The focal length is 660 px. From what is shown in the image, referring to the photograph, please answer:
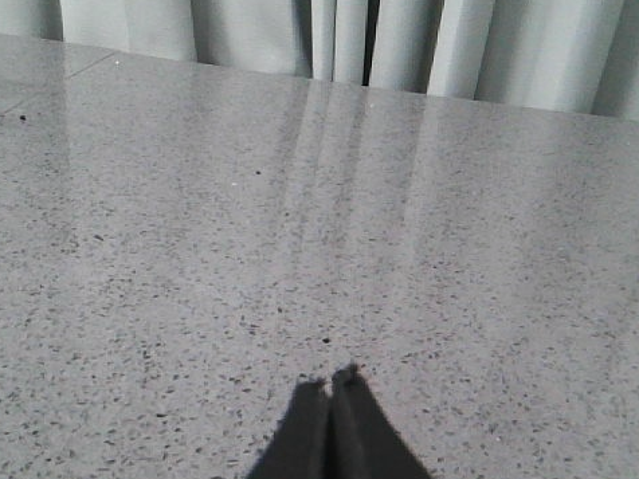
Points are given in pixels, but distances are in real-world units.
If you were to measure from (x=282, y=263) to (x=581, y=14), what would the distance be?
0.45 meters

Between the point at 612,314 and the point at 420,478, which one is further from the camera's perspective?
the point at 612,314

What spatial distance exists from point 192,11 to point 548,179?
0.39 meters

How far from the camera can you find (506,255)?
13.51 inches

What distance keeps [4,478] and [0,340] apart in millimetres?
67

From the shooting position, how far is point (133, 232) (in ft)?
1.06

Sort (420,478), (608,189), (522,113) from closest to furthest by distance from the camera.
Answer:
1. (420,478)
2. (608,189)
3. (522,113)

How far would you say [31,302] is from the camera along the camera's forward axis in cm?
26.3

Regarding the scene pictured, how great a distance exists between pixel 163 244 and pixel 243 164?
121mm

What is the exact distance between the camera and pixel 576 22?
2.011 feet

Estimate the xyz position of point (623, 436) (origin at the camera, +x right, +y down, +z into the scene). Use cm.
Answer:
(10.6, 6.9, 22.8)

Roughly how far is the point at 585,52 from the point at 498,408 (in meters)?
0.50

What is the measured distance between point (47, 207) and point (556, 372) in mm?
253

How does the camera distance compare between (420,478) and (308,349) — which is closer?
(420,478)

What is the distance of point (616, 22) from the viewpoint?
0.62m

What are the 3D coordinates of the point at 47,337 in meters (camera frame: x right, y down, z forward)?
(-0.100, 0.036, 0.245)

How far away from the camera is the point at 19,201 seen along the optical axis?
1.110 feet

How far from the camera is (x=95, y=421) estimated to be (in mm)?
210

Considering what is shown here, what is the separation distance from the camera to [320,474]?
0.268 ft

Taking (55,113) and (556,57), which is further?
(556,57)

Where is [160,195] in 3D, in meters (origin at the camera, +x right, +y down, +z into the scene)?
(-0.088, -0.024, 0.366)

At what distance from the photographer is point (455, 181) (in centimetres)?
43.2

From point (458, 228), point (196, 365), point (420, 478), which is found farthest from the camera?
point (458, 228)
